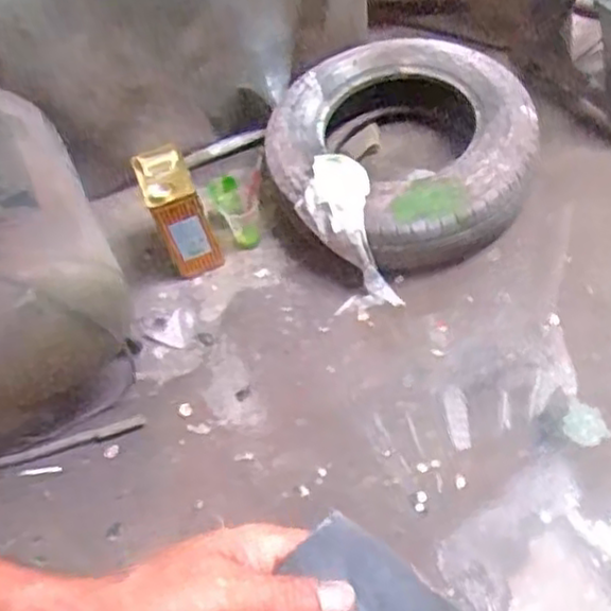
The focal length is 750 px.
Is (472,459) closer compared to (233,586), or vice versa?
(233,586)

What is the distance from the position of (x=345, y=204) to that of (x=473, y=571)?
28.37 inches

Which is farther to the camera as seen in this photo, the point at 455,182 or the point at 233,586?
the point at 455,182

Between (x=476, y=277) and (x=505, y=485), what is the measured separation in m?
0.434

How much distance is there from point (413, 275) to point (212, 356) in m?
0.466

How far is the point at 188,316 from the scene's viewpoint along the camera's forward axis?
5.501 feet

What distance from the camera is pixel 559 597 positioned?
4.163ft

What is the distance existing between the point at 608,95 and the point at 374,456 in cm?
104.1

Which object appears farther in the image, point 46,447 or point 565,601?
point 46,447

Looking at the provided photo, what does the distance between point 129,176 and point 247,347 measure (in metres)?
0.518

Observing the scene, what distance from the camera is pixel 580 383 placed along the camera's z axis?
1.458 meters

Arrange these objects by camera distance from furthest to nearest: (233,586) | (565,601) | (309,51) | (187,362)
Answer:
1. (309,51)
2. (187,362)
3. (565,601)
4. (233,586)

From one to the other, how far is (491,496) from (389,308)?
0.444m

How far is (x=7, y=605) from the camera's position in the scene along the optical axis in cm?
33.9

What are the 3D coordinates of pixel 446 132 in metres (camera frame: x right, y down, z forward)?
(0.360, -0.444, 1.864)

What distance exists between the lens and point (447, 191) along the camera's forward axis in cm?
154.2

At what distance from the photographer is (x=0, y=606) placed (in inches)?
13.36

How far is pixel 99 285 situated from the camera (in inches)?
52.19

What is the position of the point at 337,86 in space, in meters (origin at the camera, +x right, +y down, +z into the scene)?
(0.080, -0.544, 1.816)

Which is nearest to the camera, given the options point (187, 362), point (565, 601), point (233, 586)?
point (233, 586)

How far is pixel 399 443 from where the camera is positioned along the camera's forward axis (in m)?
1.434

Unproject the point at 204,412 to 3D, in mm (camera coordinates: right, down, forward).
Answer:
(-195, 206, 1530)

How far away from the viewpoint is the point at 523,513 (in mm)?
1352
